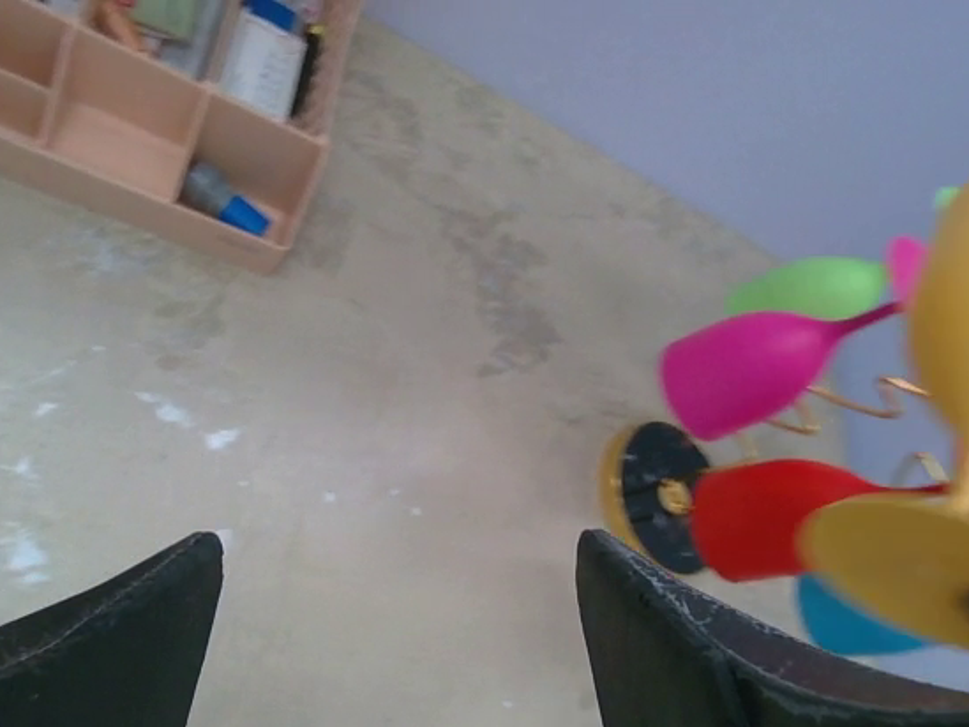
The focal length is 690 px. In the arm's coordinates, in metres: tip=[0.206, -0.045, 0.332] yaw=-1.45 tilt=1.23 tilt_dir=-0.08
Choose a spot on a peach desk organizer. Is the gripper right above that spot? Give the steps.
Peach desk organizer: pixel (9, 87)
Where the gripper would land: (151, 628)
Error right in the picture ~ -0.130 m
Error up in the picture ~ 0.305 m
Picture right, in the arm's axes = (cos(yaw), sin(yaw)) = (cos(-1.45), sin(-1.45)) = (0.121, -0.993)
Picture up, in the arm's axes = (-sin(yaw), cos(yaw)) = (0.993, 0.121)
Move = error right * picture right + error up * picture up = -0.130 * (0.121, -0.993) + 0.305 * (0.993, 0.121) = (0.287, 0.166) m
New position = tip + move = (0.206, -0.045) + (0.287, 0.166) = (0.493, 0.121) m
Length of the move = sqrt(0.287**2 + 0.166**2) = 0.332 m
Lined up (within 0.02 m)? 0.332 >= 0.02, so no
